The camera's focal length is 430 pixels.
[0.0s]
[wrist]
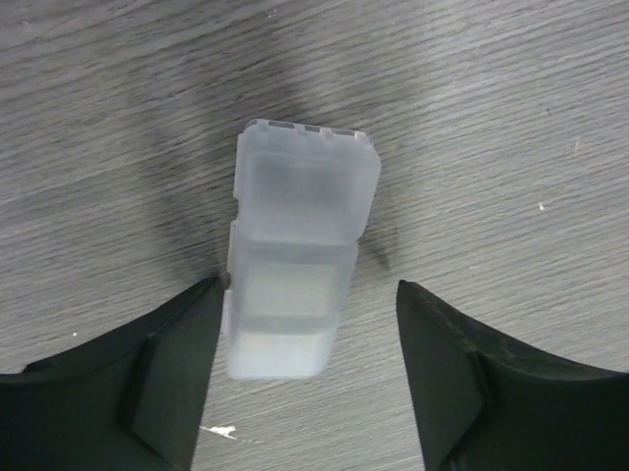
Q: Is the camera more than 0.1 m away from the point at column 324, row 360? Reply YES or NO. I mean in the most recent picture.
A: YES
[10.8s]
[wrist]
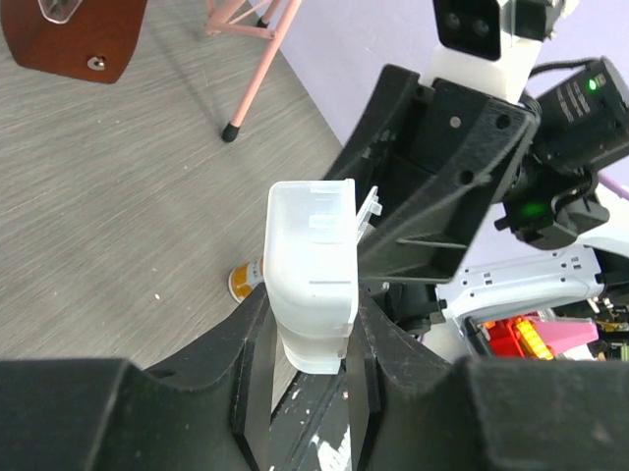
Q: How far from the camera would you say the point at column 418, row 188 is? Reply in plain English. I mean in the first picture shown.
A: 0.14 m or so.
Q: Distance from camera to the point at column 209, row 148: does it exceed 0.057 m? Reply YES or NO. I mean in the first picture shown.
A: YES
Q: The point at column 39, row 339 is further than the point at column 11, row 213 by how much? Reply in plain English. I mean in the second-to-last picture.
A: 0.03 m behind.
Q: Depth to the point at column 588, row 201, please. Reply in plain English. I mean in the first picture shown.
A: 0.15 m, roughly.
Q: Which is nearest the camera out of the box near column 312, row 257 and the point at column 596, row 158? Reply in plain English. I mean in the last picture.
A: The box near column 312, row 257 is in front.
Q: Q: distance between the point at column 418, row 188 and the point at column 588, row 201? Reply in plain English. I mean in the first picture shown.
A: Looks like 0.07 m.
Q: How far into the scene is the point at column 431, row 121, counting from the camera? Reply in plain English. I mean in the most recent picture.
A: Maybe 0.24 m.
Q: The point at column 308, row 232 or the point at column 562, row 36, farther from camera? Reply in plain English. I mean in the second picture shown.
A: That would be the point at column 562, row 36.
